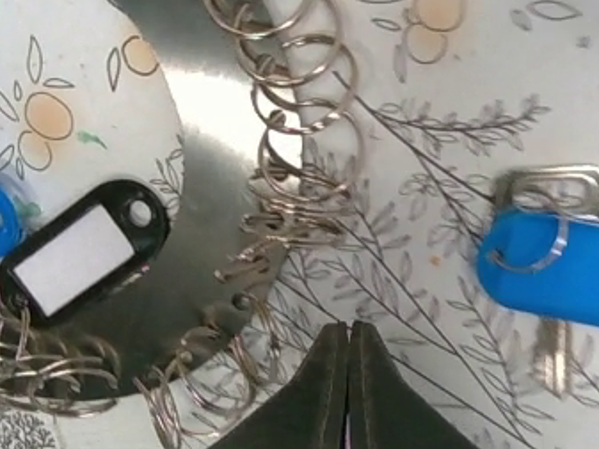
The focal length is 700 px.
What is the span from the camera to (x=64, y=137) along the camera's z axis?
0.562ft

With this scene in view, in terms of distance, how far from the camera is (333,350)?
123 mm

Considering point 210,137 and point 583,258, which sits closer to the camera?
point 583,258

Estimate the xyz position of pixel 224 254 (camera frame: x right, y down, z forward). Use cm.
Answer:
(-1.7, 0.7, 16.5)

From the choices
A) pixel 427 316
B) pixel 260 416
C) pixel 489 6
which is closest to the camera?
pixel 260 416

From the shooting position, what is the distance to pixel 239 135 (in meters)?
0.16

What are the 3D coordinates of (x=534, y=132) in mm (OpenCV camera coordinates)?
(48, -19, 139)

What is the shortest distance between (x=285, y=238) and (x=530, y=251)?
5.4 cm

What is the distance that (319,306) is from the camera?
16.4 cm

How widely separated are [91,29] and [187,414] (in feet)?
0.32

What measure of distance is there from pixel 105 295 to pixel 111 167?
3.2 cm

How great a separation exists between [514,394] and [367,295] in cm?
4.1

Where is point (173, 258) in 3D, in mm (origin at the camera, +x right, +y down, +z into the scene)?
(-30, 8, 170)

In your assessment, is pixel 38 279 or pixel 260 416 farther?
pixel 38 279

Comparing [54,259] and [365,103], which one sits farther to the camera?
[54,259]

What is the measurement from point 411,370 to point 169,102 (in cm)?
8.3

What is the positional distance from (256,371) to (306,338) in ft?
0.06

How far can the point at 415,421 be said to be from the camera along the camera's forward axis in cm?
9.0

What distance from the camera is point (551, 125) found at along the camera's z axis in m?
0.14

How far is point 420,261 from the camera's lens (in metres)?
0.15

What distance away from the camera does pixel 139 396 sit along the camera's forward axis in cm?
18.7

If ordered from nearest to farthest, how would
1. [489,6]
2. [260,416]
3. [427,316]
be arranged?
[260,416]
[489,6]
[427,316]

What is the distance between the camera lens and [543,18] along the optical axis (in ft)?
0.43
